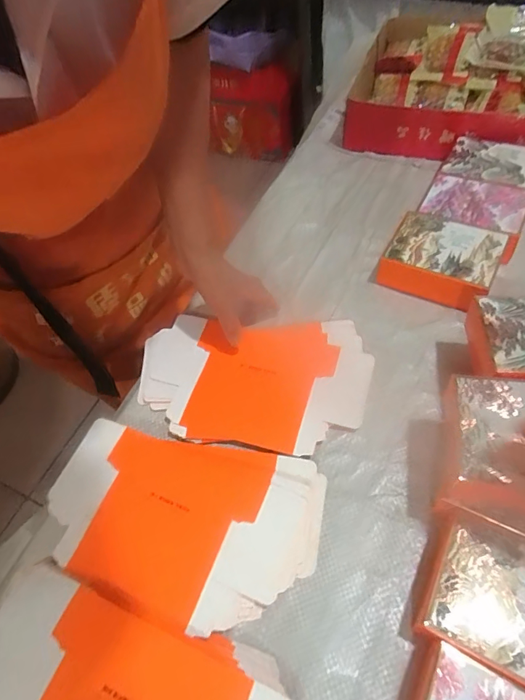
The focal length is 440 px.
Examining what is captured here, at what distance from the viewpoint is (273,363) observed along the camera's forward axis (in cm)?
51.5

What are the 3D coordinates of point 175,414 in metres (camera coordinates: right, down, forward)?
(-0.097, 0.072, 0.491)

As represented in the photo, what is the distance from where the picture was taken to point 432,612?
333 millimetres

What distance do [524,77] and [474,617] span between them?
0.85 m

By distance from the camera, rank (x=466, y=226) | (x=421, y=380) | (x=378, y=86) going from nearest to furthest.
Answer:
1. (x=421, y=380)
2. (x=466, y=226)
3. (x=378, y=86)

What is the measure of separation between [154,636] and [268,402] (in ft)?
0.78

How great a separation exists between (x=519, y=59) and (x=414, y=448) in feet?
2.39

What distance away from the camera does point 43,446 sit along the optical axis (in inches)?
49.04

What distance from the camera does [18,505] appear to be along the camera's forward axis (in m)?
1.17

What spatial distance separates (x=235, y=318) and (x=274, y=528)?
0.23 metres

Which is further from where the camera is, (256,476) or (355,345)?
(355,345)

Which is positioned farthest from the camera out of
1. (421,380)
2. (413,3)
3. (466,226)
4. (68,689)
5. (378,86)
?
(413,3)

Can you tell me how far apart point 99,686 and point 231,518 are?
0.522 ft

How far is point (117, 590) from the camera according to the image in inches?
15.12

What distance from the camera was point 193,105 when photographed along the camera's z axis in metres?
0.39

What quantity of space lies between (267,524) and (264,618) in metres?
0.08

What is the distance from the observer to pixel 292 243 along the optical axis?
2.177ft

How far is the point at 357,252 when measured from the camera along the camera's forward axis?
0.63m

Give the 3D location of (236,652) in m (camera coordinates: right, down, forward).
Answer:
(-0.021, 0.248, 0.361)

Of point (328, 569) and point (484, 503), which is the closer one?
point (484, 503)

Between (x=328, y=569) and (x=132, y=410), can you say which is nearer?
(x=328, y=569)

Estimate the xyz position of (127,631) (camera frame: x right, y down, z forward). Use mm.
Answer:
(-112, 233, 365)

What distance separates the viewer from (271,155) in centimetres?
194.6
